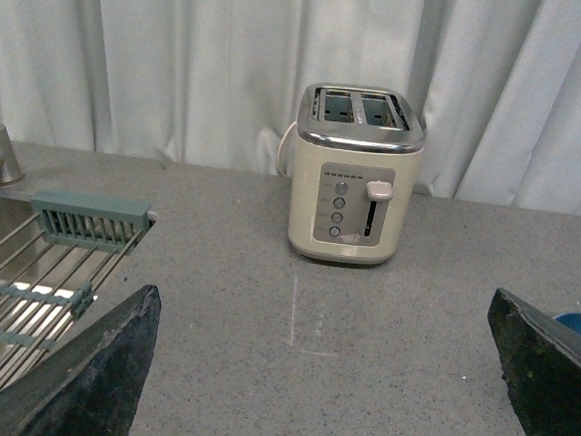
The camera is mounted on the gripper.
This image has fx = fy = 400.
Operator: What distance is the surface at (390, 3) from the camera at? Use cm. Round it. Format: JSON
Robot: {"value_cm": 59}
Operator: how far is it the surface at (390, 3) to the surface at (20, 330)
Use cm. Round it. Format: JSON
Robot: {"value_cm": 68}
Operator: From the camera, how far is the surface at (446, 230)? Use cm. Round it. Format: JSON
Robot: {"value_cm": 64}
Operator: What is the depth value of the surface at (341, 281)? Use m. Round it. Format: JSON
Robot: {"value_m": 0.52}
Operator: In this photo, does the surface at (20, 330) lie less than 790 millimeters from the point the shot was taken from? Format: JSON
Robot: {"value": true}
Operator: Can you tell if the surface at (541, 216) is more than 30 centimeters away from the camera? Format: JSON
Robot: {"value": true}
